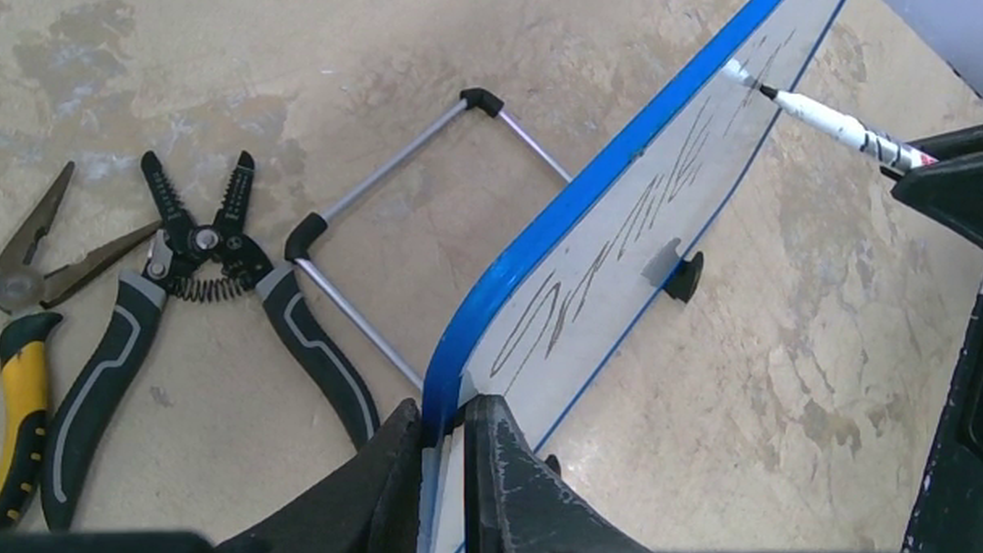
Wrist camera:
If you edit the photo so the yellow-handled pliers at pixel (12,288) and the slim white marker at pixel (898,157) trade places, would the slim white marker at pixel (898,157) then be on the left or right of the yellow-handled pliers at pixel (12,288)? Left
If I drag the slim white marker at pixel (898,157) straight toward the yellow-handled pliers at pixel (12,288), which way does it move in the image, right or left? Left
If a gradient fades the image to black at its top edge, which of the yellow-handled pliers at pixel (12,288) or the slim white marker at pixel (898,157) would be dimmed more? The slim white marker
